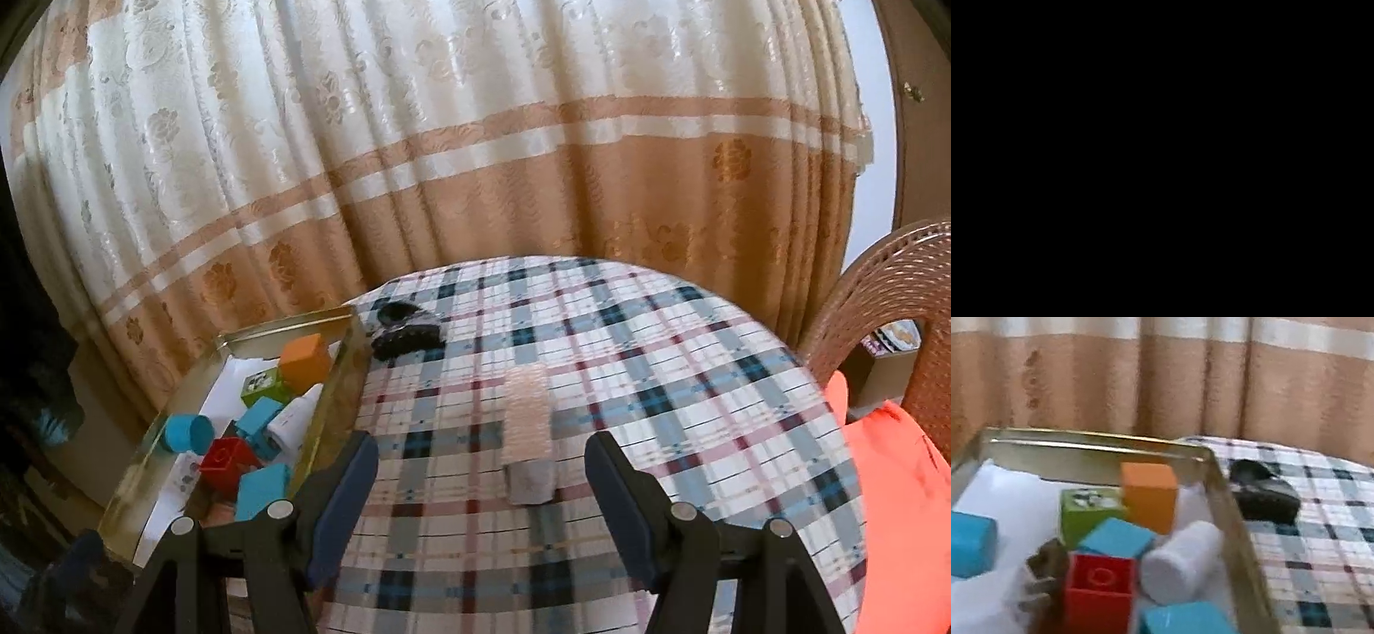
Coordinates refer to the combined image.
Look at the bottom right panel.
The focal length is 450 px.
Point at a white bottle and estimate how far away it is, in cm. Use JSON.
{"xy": [1181, 558], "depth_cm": 24.3}
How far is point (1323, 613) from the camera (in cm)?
26.4
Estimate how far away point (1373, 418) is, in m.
0.458
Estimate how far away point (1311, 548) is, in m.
0.326
